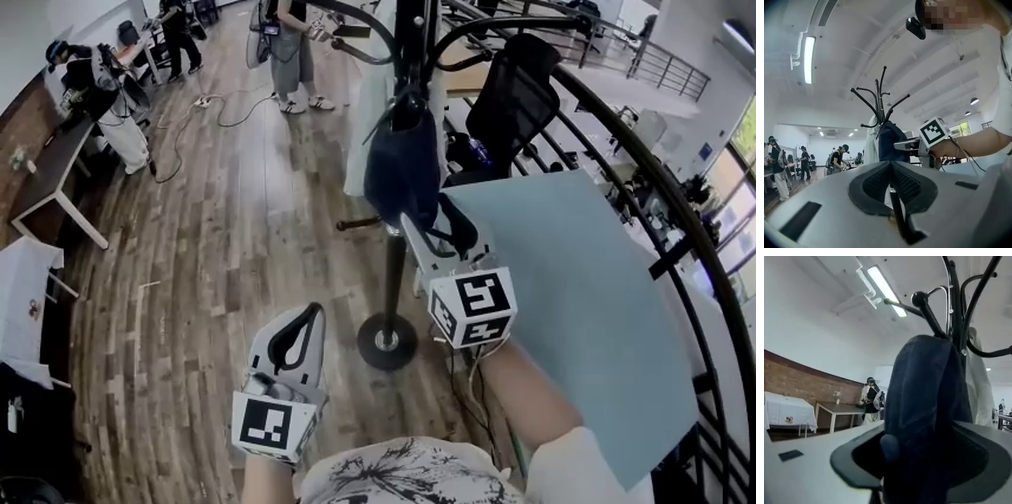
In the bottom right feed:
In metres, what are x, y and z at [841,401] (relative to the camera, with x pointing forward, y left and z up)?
(3.069, 1.245, -0.564)

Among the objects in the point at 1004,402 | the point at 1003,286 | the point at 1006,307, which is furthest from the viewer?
the point at 1004,402

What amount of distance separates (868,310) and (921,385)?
323.3 centimetres

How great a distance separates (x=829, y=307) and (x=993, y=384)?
6.083 metres

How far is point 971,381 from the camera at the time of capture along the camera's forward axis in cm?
22.9

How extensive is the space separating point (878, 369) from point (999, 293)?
396.7cm

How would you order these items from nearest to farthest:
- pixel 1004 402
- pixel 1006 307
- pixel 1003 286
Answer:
1. pixel 1003 286
2. pixel 1006 307
3. pixel 1004 402

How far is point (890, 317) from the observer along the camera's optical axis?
9.278ft

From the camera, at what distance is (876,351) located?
376.3 centimetres

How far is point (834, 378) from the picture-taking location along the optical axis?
2853 mm

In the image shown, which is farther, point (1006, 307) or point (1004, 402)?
point (1004, 402)

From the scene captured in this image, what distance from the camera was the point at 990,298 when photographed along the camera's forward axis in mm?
1373

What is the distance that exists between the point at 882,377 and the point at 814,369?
1.984 m

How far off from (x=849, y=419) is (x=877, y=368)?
1.843 m

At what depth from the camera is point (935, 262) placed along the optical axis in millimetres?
1221

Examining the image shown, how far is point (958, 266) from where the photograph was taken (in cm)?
110.1

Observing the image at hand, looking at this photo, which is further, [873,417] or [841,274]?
[873,417]

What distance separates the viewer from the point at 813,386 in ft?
8.146

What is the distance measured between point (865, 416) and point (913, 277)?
3160 millimetres

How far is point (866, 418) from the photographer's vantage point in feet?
8.606

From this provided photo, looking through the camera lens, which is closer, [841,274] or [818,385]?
[841,274]

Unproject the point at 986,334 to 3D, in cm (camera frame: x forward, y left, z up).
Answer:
(204.4, -251.0, 116.0)

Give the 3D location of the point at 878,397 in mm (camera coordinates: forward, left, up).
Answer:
(2644, 226, -410)
